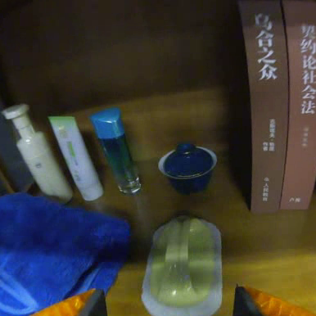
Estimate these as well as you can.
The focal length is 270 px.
depth to the blue towel at pixel (41,251) (mm): 226
depth to pixel (299,300) (mm): 182
depth to pixel (118,73) (mm): 375
depth to pixel (62,280) (mm): 199
depth to pixel (31,257) (mm): 218
depth to pixel (200,173) (mm): 322
distance from camera to pixel (47,47) (mm): 356
distance pixel (79,79) to pixel (62,280) (mm): 321
